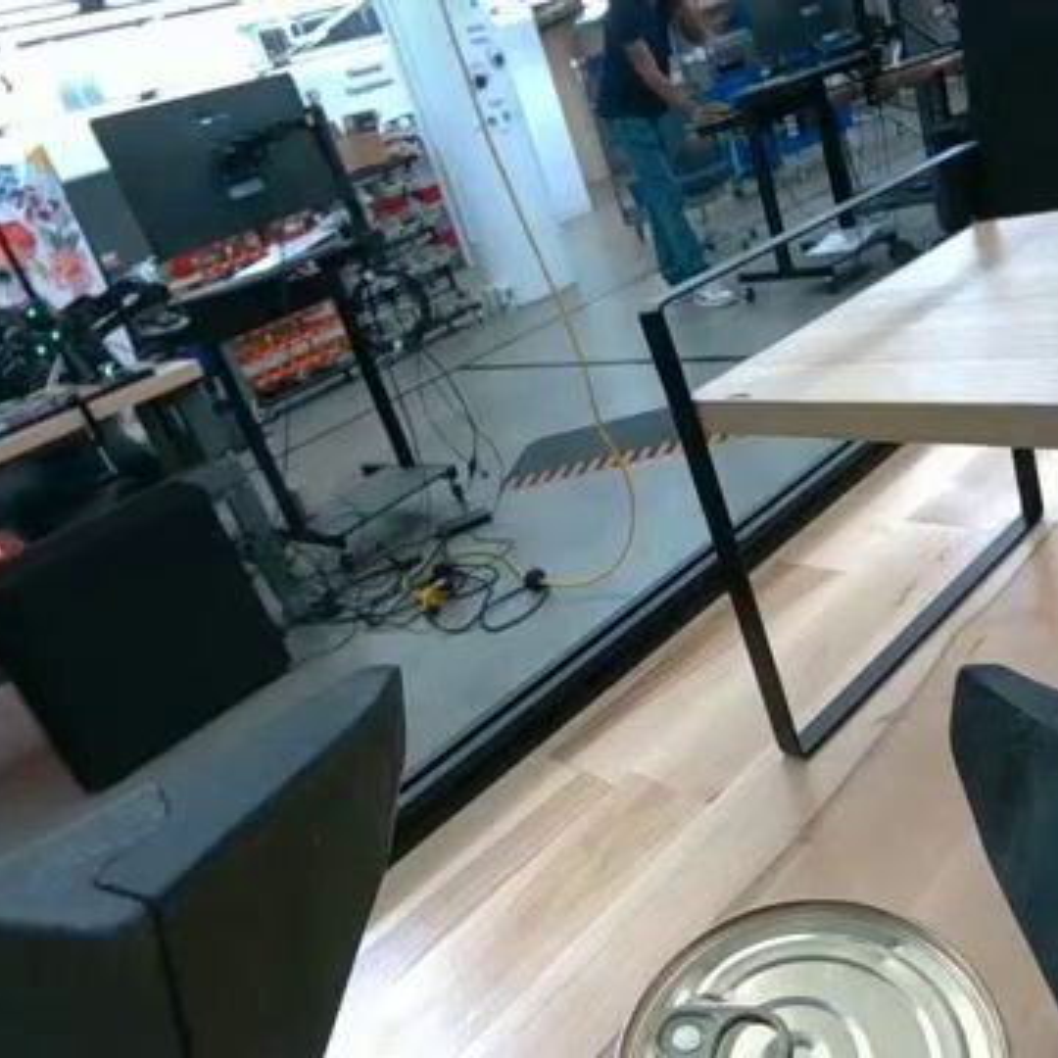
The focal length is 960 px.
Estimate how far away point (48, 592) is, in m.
2.115
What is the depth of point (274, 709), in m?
2.413
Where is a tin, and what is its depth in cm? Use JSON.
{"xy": [818, 980], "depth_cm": 22.1}
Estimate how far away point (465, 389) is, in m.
4.912
